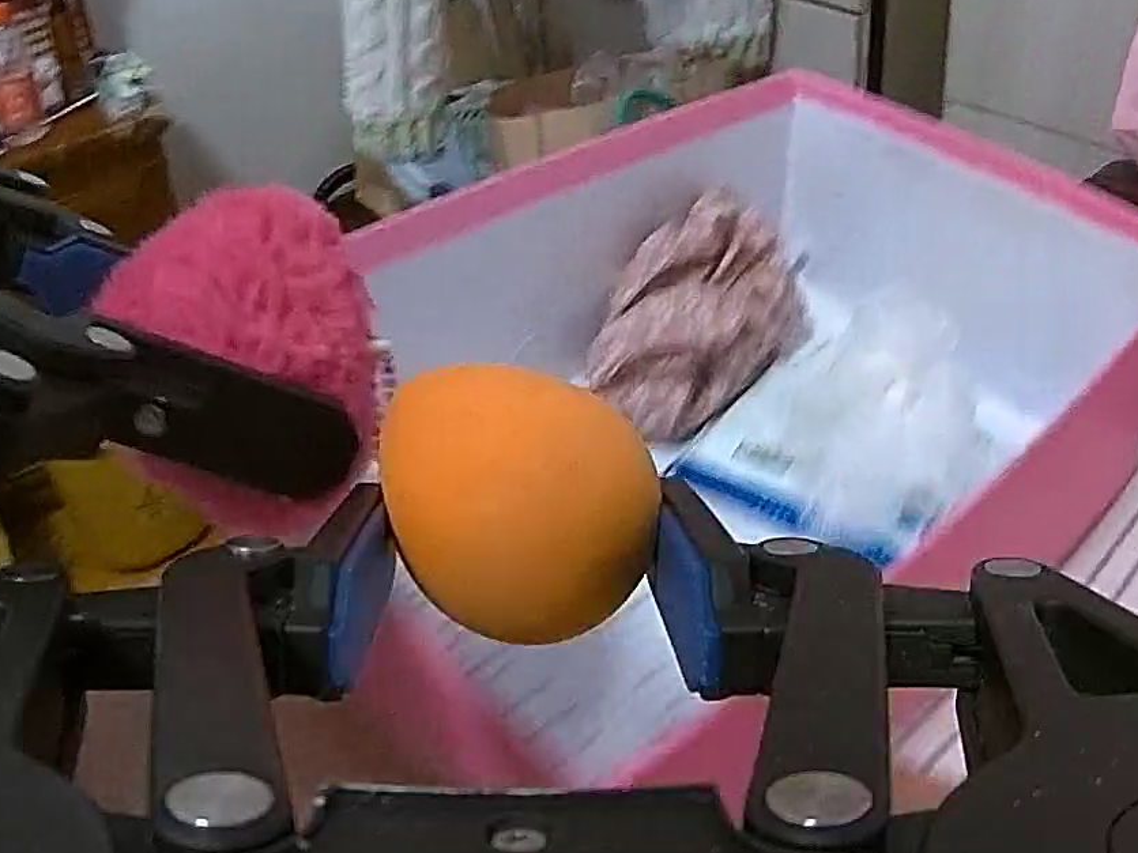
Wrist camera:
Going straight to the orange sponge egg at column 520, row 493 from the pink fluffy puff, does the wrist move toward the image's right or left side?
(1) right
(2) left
(1)
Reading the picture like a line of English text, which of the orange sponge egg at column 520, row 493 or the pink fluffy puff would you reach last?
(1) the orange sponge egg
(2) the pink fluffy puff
(1)
